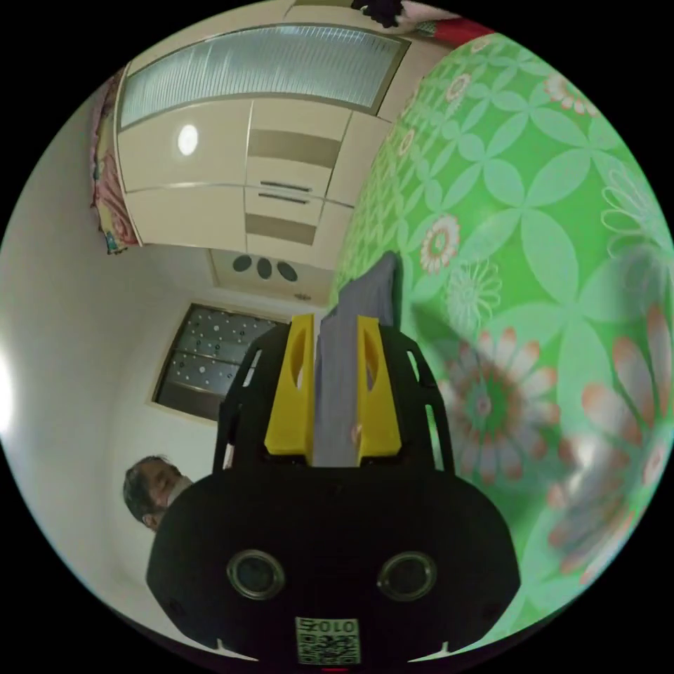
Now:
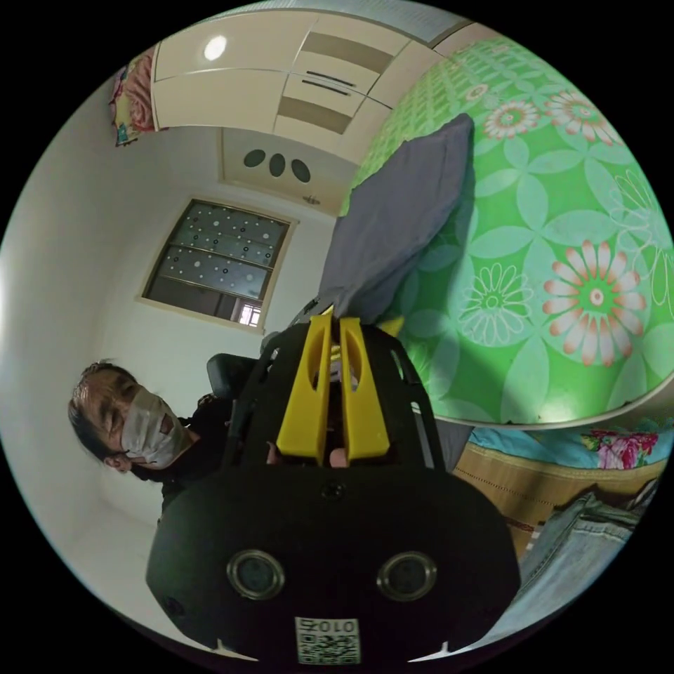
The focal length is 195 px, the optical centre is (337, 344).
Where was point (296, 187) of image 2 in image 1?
[286, 286]
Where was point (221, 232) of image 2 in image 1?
[222, 337]
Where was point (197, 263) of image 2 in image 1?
[202, 369]
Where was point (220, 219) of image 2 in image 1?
[220, 323]
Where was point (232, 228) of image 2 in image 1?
[231, 332]
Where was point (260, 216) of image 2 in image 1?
[257, 317]
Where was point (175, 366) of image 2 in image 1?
[189, 470]
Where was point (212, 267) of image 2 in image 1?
[216, 372]
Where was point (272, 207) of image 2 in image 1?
[266, 307]
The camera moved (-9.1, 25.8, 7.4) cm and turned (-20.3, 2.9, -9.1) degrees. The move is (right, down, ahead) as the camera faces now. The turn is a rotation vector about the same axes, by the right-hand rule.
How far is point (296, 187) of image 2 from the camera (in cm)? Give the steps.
Same point in image 1: (286, 286)
Lens distortion: too large to triangulate
Estimated depth ≈ 183.4 cm
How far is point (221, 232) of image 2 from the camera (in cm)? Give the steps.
Same point in image 1: (222, 337)
Lens distortion: too large to triangulate
Estimated depth ≈ 189.9 cm
